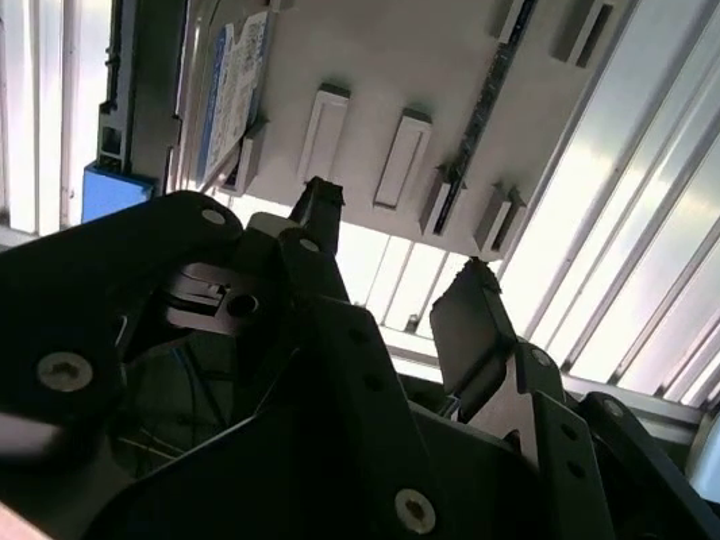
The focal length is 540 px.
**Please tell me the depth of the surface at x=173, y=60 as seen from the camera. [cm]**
I'd say 14.9 centimetres.

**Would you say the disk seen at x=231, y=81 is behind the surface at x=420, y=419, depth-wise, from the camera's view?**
yes

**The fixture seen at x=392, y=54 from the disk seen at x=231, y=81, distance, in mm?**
About 106 millimetres apart.

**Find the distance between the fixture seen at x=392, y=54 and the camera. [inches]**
The fixture seen at x=392, y=54 sits about 11.2 inches away.

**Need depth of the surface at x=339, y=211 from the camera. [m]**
Around 0.141 metres.

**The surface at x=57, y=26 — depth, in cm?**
Around 29.0 centimetres.

